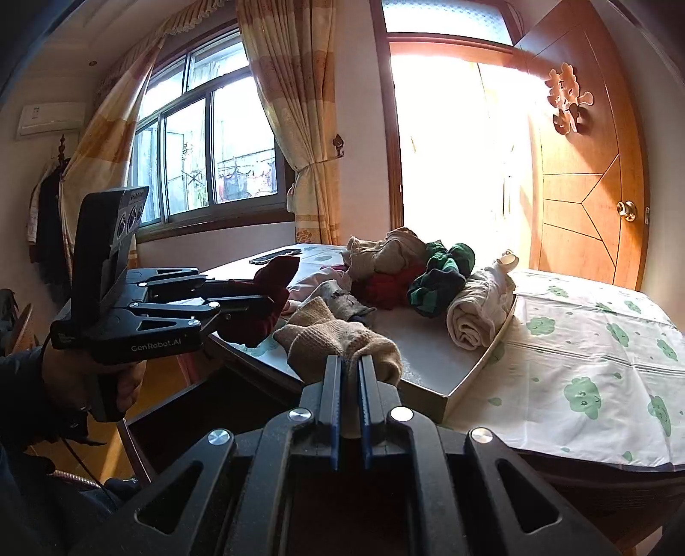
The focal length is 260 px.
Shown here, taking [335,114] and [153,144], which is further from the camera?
[153,144]

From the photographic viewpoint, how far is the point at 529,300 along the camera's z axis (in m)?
0.38

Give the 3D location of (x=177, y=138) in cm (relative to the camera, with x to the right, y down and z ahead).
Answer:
(-128.8, -120.0, 145.0)

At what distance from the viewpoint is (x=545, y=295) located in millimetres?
395

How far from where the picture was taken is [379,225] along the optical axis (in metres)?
1.36

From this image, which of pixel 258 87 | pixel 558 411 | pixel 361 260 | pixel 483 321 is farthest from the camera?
pixel 258 87

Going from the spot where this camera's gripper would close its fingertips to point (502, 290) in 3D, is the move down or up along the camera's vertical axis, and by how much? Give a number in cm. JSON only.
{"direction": "up", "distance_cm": 4.2}

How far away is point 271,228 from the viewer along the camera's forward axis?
143.0 cm

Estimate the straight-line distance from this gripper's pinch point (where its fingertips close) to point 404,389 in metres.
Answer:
0.09

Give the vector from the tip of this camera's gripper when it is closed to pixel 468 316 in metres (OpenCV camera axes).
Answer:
(0.130, -0.014, 0.131)

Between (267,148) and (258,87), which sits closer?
(258,87)

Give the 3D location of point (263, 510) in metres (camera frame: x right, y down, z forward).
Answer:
(-0.018, 0.047, 0.041)

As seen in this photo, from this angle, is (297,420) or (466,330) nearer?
(297,420)

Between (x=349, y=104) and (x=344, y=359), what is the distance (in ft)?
4.68

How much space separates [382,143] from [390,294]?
1.12 meters

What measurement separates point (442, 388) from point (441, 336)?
0.09 metres

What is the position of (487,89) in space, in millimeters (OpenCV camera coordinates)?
(1595, -2311, 1948)

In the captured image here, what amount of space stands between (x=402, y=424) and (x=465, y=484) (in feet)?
0.09

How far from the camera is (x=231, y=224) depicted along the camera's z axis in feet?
4.85

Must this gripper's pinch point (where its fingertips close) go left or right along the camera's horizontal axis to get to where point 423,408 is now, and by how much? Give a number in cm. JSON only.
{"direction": "right", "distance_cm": 6.0}

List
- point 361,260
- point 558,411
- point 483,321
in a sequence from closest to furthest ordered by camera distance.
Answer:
point 558,411
point 483,321
point 361,260

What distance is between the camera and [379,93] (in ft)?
3.49

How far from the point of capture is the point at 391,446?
6.8 centimetres

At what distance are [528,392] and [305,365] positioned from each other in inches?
8.38

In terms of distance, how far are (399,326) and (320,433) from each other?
11.03 inches

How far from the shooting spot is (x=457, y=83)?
2.02 meters

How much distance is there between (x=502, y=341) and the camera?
283mm
